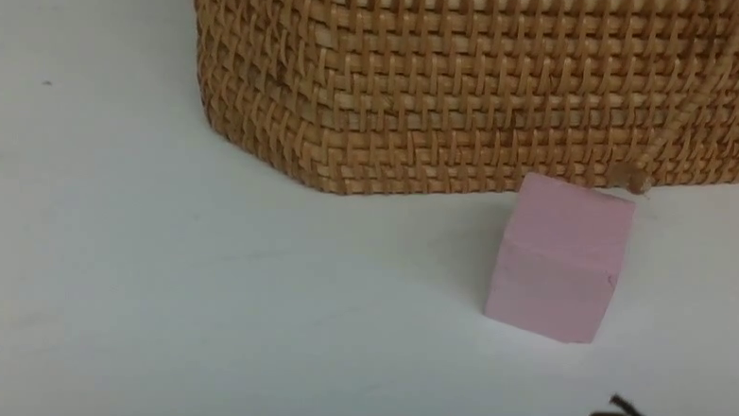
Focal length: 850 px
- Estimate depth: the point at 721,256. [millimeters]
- 297 millimeters.
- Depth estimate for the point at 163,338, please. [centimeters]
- 25.1 centimeters.
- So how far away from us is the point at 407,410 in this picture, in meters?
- 0.239 meters.
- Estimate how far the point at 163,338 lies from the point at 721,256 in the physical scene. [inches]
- 7.5 inches.
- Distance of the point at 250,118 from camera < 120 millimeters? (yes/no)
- No.
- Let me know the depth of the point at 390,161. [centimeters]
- 29.3 centimeters.
